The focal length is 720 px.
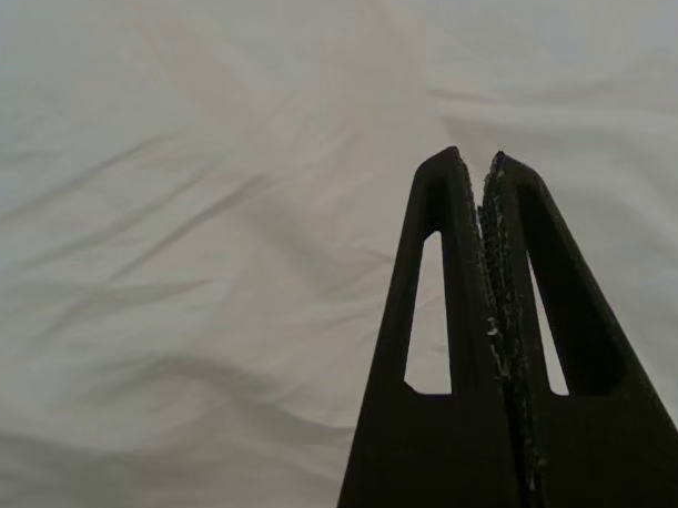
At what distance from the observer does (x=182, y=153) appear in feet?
1.497

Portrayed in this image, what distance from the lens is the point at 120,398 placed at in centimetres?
36.9

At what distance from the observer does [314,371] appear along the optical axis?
367 millimetres

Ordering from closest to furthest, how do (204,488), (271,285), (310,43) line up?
1. (204,488)
2. (271,285)
3. (310,43)

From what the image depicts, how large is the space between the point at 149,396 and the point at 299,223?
12.8 cm

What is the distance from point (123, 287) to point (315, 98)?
15.1 cm

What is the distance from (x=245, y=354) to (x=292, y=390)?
3.0cm

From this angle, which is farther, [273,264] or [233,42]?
[233,42]

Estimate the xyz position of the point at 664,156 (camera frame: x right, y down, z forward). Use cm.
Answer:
(18.2, -5.4, 38.0)

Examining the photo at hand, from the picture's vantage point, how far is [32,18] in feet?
1.578

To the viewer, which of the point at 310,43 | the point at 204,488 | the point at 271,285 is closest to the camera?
the point at 204,488

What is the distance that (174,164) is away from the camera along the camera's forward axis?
450 mm

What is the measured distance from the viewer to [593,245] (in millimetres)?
395

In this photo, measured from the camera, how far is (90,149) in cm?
46.8

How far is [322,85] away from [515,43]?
119 mm

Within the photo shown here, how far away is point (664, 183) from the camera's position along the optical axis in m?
0.379

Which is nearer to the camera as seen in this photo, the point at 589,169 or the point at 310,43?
the point at 589,169

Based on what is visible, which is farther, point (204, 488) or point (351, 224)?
point (351, 224)

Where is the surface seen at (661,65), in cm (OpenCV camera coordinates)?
(18.7, -10.9, 38.9)

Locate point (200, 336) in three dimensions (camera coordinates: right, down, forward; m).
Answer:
(-0.069, 0.041, 0.377)

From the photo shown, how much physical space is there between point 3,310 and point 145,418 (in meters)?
0.096

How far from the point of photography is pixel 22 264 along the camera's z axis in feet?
1.320
